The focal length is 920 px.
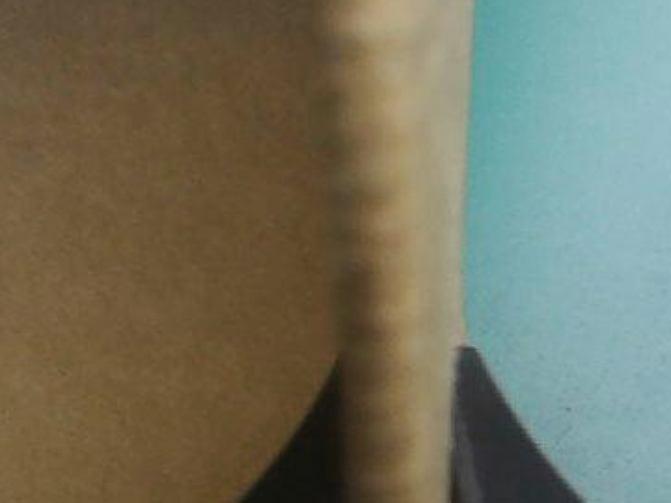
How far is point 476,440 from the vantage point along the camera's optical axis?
9.4 cm

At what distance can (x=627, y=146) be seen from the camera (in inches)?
17.84

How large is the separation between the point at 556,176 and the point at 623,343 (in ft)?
0.299

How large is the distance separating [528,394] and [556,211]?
92 millimetres

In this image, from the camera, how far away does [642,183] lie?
44.4 cm

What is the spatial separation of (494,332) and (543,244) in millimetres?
50

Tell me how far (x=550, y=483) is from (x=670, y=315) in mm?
354

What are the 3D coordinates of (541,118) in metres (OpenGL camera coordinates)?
(0.107, 0.069, -0.470)

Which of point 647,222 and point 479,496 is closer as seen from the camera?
point 479,496

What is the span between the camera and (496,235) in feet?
1.473

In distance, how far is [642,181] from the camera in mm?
443

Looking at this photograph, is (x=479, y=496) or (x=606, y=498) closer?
(x=479, y=496)

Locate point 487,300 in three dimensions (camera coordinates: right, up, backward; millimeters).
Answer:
(72, -23, -437)

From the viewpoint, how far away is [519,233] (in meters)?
0.447

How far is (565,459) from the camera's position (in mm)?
400

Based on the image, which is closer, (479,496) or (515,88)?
(479,496)

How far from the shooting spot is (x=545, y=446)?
1.328 feet

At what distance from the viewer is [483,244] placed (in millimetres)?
448

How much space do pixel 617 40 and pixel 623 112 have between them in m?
0.046

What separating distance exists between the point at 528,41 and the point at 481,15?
32 mm

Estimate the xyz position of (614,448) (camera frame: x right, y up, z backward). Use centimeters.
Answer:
(12.0, -8.4, -39.8)
